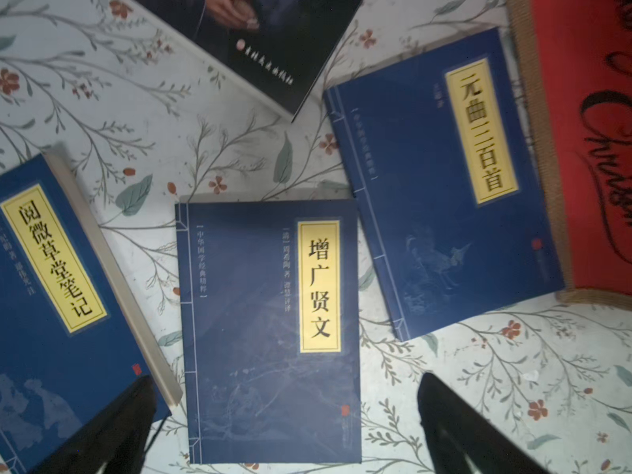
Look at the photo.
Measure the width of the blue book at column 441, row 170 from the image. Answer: I'd say 0.130 m.
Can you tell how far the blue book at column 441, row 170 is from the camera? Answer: Close to 0.194 m.
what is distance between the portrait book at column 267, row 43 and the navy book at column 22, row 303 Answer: My estimate is 0.231 m.
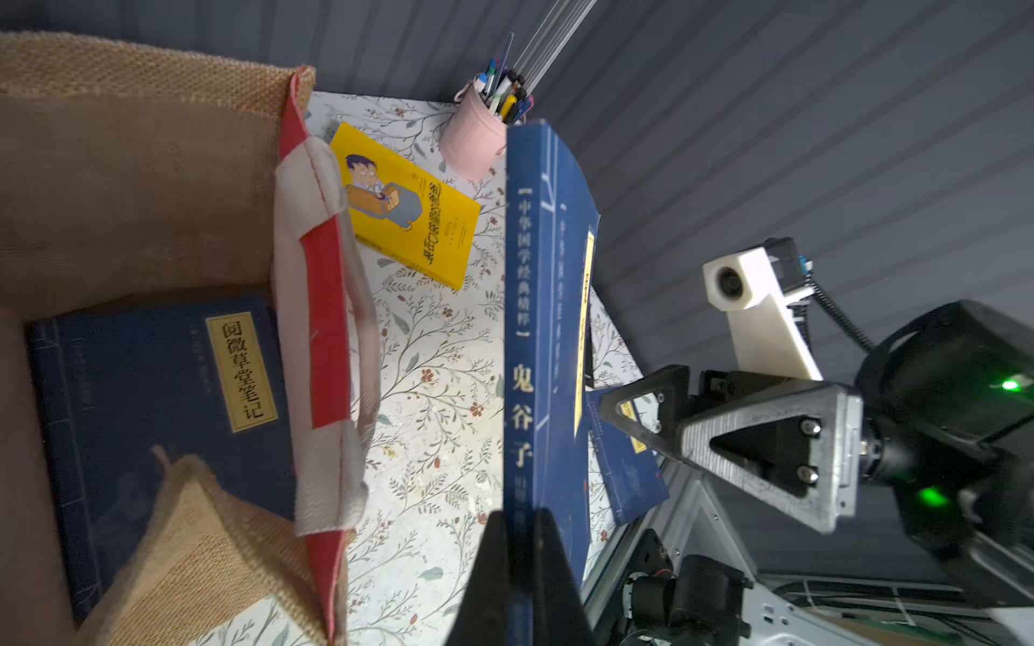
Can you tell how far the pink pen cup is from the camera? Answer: Close to 0.557 m.
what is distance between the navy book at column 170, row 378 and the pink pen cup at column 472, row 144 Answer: My estimate is 0.453 m.
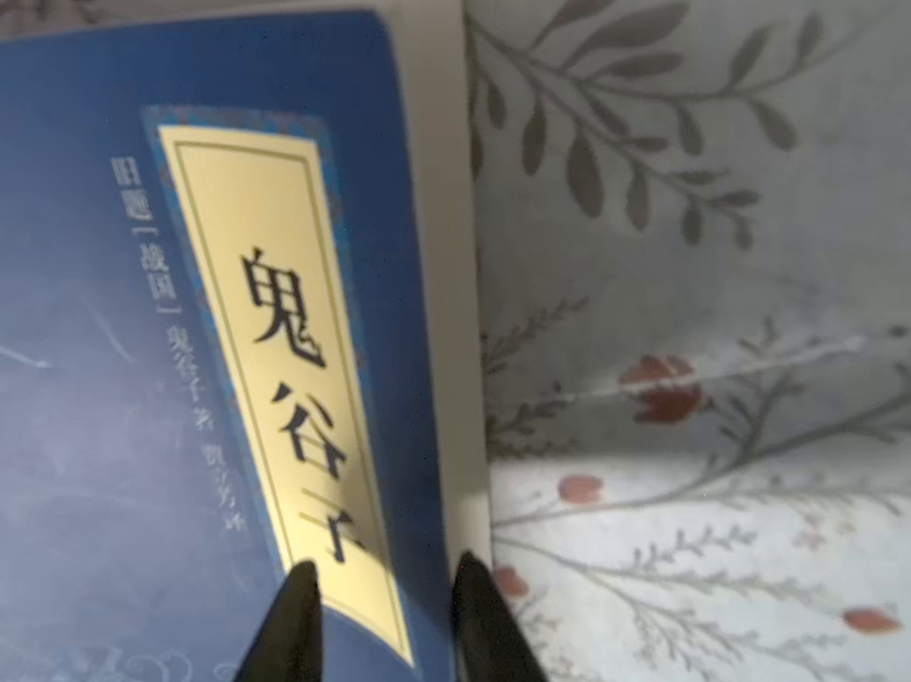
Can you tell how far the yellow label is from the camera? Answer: Close to 0.074 m.
